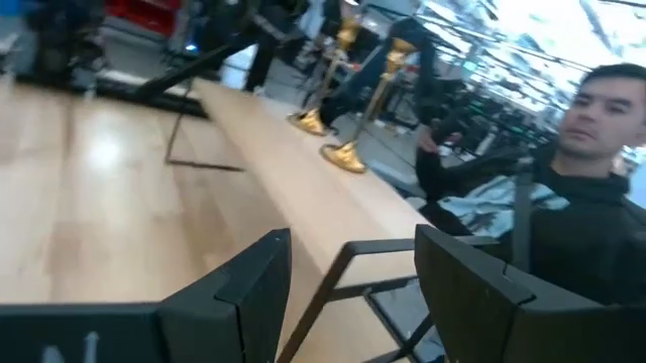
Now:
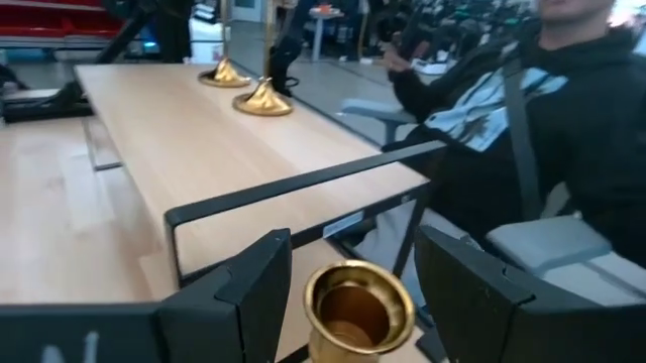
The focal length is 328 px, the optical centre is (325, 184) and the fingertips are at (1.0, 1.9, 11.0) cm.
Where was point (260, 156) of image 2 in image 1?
[352, 205]
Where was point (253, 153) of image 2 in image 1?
[347, 201]
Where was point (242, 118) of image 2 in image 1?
[329, 165]
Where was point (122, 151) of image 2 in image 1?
[256, 170]
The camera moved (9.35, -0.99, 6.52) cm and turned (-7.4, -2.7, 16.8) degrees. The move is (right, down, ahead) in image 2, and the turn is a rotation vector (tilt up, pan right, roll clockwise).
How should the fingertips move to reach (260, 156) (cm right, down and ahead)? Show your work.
In image 1: (352, 205)
Lens distortion: small
Corrected for the turn = (352, 205) rotated by (7.4, 2.7, -16.8) degrees = (366, 152)
Shift in x = 366 - 260 = 106 px
Pixels from centre = 366 - 325 = 41 px
Depth = (focal length * move right - pixels from centre * move ahead) / shift = (328 * 9.35 - 41 * 6.52) / 106 = (3066.8 - 267.32) / 106 = 2799.48 / 106 = 26.4 cm
Right of the camera = (x - centre x) * depth / focal length = (260 - 325) * 26.4 / 328 = -5.2 cm
Down from the camera = (y - centre y) * depth / focal length = (156 - 184) * 26.4 / 328 = -2.3 cm
Offset = (right, down, depth) - fingertips = (-5.2, -2.3, 26.4) - (1.0, 1.9, 11.0) = (-6.2, -4.2, 15.4) cm
Between the fingers? no
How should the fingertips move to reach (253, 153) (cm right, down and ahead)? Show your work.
In image 1: (347, 201)
Lens distortion: small
Corrected for the turn = (347, 201) rotated by (7.4, 2.7, -16.8) degrees = (360, 150)
Shift in x = 360 - 253 = 107 px
Pixels from centre = 360 - 325 = 35 px
Depth = (focal length * move right - pixels from centre * move ahead) / shift = (328 * 9.35 - 35 * 6.52) / 107 = (3066.8 - 228.2) / 107 = 2838.6 / 107 = 26.5 cm
Right of the camera = (x - centre x) * depth / focal length = (253 - 325) * 26.5 / 328 = -5.8 cm
Down from the camera = (y - centre y) * depth / focal length = (153 - 184) * 26.5 / 328 = -2.5 cm
Offset = (right, down, depth) - fingertips = (-5.8, -2.5, 26.5) - (1.0, 1.9, 11.0) = (-6.8, -4.4, 15.5) cm
Between the fingers? no
